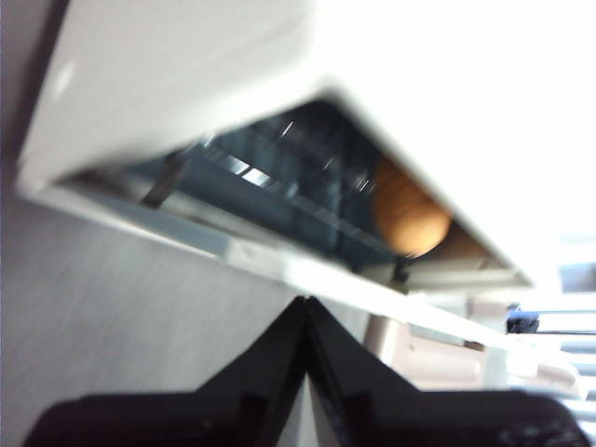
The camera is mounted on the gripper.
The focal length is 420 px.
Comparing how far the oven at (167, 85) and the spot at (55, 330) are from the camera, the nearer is the oven at (167, 85).
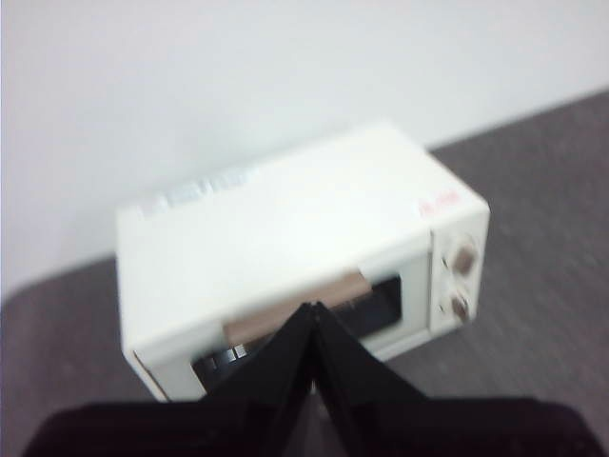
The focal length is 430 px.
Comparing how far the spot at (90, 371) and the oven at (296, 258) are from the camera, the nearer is the oven at (296, 258).
